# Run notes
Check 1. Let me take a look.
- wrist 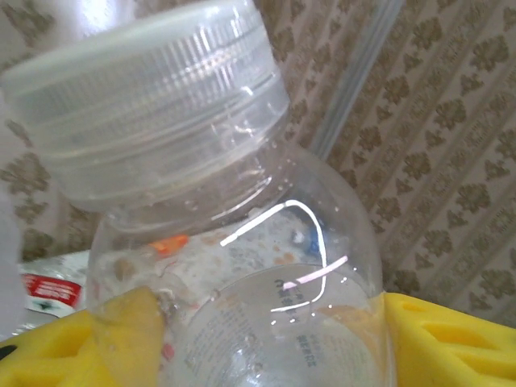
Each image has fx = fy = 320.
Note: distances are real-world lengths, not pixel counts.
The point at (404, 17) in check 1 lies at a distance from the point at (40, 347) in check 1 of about 35.7 in.
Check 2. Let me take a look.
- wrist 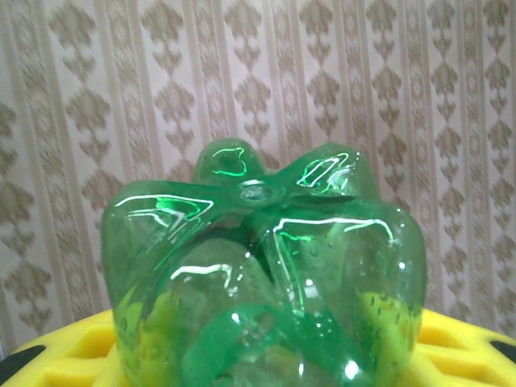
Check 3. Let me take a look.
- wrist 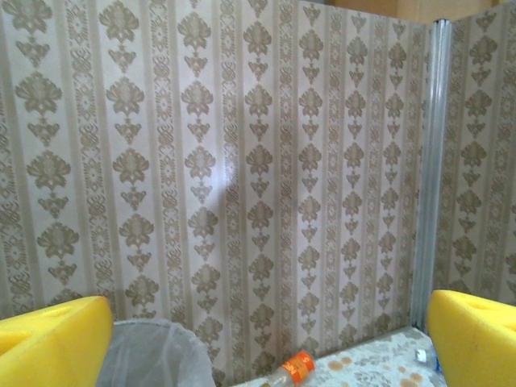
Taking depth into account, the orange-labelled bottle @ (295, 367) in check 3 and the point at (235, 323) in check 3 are 7.1 in apart.
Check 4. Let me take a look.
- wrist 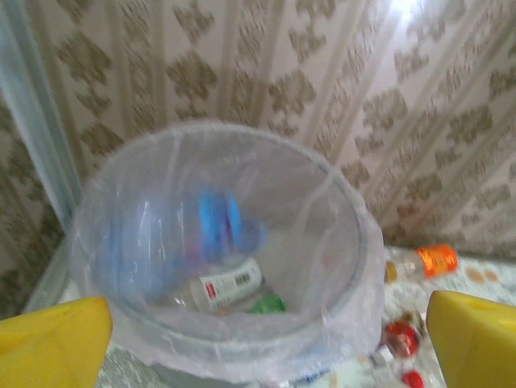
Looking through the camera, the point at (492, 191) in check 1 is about 26.3 in away.
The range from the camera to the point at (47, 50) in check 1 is 15.1 in.
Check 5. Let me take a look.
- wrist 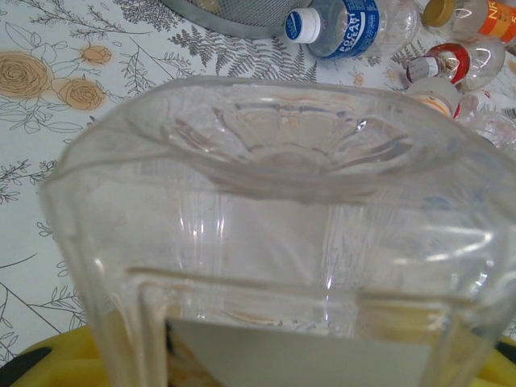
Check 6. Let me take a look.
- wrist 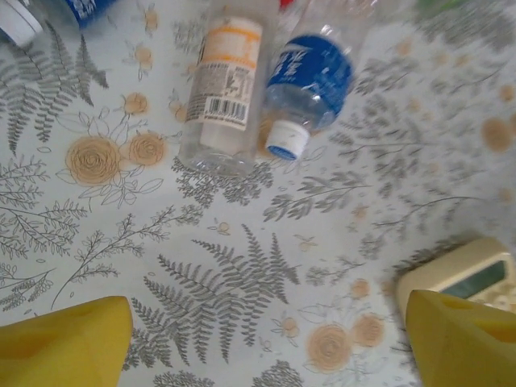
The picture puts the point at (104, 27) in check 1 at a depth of 16.2 in.
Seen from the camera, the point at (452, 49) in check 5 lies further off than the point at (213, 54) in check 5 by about 3.5 in.
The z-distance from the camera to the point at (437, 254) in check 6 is 12.1 in.
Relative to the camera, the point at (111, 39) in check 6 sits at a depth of 10.3 in.
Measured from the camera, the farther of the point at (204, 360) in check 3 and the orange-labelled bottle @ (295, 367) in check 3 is the orange-labelled bottle @ (295, 367) in check 3.
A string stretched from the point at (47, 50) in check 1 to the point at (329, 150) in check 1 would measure 28.2 in.
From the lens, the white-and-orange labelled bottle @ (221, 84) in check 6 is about 8.7 in away.
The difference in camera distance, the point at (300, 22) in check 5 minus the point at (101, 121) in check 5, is 2.6 in.
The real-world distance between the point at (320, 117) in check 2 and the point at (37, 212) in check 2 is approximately 20.9 in.
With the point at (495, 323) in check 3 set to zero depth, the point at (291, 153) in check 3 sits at 27.9 in.
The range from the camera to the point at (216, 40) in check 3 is 26.1 in.
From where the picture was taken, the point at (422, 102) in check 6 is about 12.9 in away.
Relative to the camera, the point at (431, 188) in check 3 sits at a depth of 37.8 in.
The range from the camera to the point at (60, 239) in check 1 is 21.4 in.
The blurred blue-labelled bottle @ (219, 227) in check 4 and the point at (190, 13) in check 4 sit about 11.0 in from each other.
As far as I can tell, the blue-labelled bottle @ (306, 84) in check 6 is 9.0 in from the camera.
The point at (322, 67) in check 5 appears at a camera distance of 13.7 in.
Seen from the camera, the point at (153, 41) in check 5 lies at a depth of 10.7 in.
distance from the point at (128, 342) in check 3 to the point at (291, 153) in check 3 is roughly 21.2 in
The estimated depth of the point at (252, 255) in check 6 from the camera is 10.5 in.
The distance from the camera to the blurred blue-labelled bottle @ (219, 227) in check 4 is 17.9 in.
